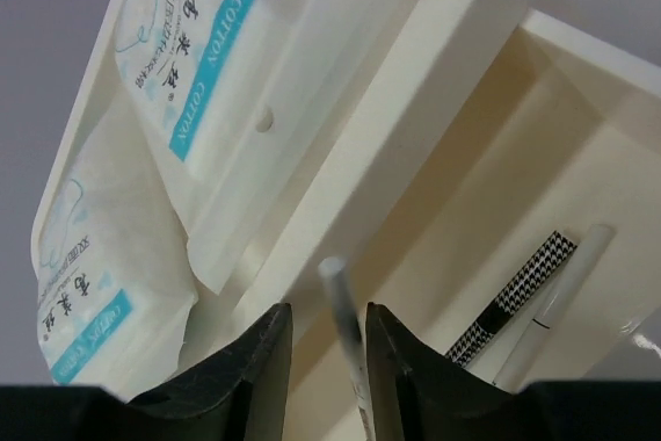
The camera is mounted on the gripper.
How far away is the drawer @ (564, 124) from the hand's fingertips?
=> 11.5 centimetres
If the jaws kept going straight ahead, would they pass within 3 centimetres of the white stick @ (338, 281)? Answer yes or no.
=> yes
Depth of the white stick @ (338, 281) from the viewer?
=> 14.2 centimetres
